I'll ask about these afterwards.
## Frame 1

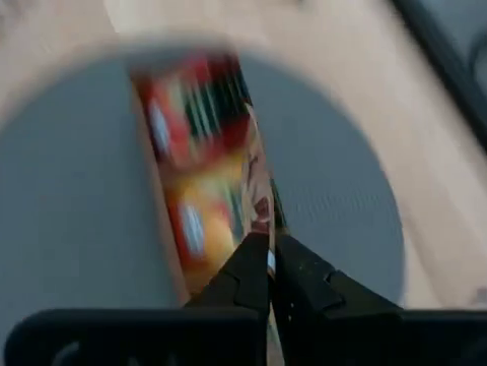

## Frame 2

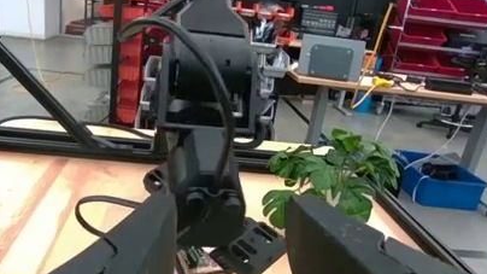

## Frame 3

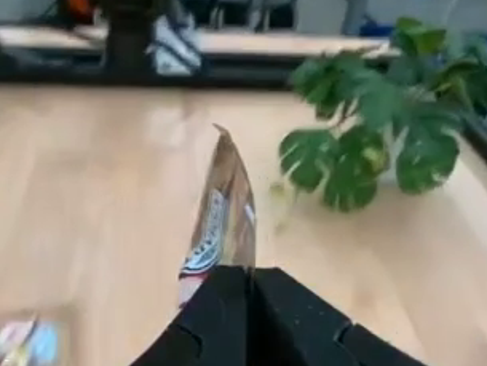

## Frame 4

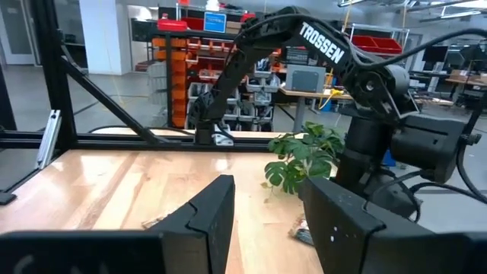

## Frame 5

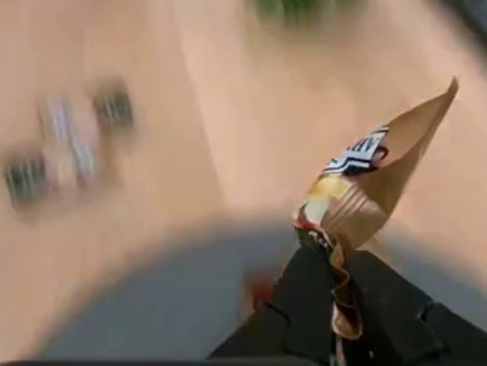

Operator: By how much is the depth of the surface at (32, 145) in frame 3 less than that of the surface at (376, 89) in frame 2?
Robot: 1843 mm.
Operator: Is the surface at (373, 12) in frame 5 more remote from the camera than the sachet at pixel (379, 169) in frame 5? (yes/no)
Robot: Yes.
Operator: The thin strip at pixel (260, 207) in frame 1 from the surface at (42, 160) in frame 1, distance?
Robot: About 236 mm.
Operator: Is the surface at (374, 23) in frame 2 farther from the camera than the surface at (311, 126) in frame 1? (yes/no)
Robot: Yes.
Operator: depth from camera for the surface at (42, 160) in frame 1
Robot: About 266 mm.
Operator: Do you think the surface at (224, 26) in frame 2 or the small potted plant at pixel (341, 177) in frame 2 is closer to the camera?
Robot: The surface at (224, 26) in frame 2.
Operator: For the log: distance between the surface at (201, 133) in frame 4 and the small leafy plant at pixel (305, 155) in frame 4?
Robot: About 314 mm.
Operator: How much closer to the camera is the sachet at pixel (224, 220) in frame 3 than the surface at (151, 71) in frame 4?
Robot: 2639 mm.
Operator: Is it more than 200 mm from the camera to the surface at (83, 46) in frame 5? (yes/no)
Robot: Yes.
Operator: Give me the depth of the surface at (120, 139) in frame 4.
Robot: About 698 mm.
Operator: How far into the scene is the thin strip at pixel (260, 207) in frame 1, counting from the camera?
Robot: About 108 mm.
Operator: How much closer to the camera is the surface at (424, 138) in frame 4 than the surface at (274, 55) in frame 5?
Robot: 181 mm.
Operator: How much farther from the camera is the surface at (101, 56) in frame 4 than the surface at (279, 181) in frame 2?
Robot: 3789 mm.
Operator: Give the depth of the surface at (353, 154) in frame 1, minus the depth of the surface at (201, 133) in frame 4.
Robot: -385 mm.
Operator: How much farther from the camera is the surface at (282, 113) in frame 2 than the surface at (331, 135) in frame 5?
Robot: 3349 mm.
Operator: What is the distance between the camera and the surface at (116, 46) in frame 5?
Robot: About 485 mm.
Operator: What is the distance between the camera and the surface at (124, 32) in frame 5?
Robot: About 499 mm.
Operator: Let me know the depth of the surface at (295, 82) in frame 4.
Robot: About 2281 mm.
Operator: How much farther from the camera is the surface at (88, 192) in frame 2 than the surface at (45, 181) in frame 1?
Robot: 301 mm.
